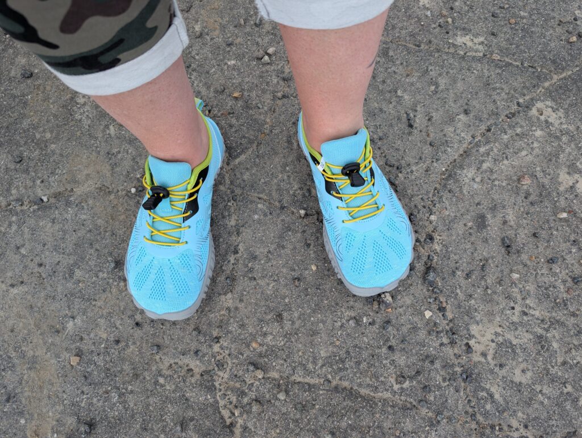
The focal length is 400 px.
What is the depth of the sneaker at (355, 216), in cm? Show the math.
Opposite edges: (300, 113), (393, 288)
True span across the line of sight ≈ 23.0 cm
Span in pixels = √((393 - 300)² + (288 - 113)²) = 198 px
Distance = focal length · true span / span in pixels = 400 · 23.0 / 198 = 46.5 cm
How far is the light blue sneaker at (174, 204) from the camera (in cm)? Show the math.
Opposite edges: (201, 112), (159, 319)
True span across the line of sight ≈ 24.2 cm
Span in pixels = √((201 - 159)² + (319 - 112)²) = 211 px
Distance = focal length · true span / span in pixels = 400 · 24.2 / 211 = 45.9 cm
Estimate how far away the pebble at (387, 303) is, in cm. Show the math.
Opposite edges: (387, 292), (387, 311)
True span across the line of sight ≈ 2.2 cm
Span in pixels = 311 - 292 = 19 px
Distance = focal length · true span / span in pixels = 400 · 2.2 / 19 = 46.3 cm
